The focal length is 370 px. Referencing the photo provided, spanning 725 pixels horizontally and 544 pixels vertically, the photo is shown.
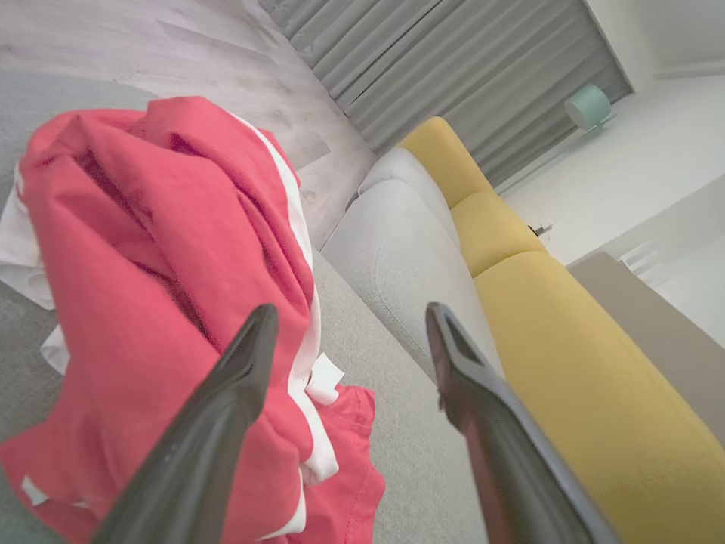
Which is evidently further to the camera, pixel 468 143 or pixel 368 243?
pixel 468 143

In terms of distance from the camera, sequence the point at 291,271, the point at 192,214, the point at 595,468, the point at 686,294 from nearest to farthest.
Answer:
1. the point at 192,214
2. the point at 291,271
3. the point at 595,468
4. the point at 686,294

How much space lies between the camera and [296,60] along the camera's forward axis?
9.898 feet

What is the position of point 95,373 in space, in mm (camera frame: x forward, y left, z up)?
(99, 75, -29)

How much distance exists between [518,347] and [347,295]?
918mm

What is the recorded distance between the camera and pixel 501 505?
63 millimetres

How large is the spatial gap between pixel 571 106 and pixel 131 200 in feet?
11.414

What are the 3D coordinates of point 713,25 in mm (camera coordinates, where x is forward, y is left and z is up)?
(2400, -2317, 1634)

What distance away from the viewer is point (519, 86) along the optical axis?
3.256 m

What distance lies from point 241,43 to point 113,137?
7.797 feet

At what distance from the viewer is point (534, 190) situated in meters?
2.919

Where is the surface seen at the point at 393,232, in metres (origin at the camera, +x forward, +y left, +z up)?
(0.917, -0.077, 0.097)

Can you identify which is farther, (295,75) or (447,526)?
(295,75)

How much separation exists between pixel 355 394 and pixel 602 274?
69.58 inches

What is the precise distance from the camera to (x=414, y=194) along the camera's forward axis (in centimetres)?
148.6

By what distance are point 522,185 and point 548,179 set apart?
0.932 feet

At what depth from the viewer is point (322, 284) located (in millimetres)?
380

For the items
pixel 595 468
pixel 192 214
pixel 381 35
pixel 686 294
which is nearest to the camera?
pixel 192 214

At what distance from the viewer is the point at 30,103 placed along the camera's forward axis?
0.759 feet

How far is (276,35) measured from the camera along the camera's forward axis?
9.684 ft

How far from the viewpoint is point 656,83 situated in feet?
9.879

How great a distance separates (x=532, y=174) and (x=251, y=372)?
3.596m

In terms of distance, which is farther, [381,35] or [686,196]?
[381,35]
